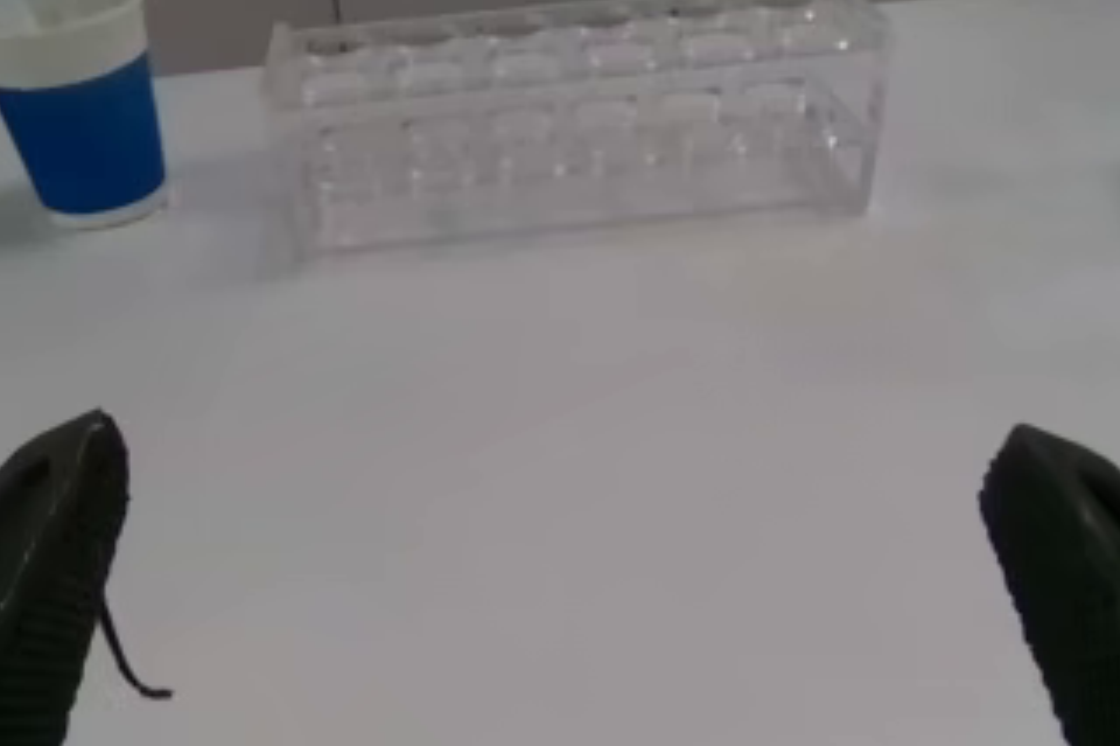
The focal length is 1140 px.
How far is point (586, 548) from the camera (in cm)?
32.5
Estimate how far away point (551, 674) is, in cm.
29.1
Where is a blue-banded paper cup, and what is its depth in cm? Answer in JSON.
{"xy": [61, 68], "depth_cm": 45.9}
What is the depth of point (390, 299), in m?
0.440
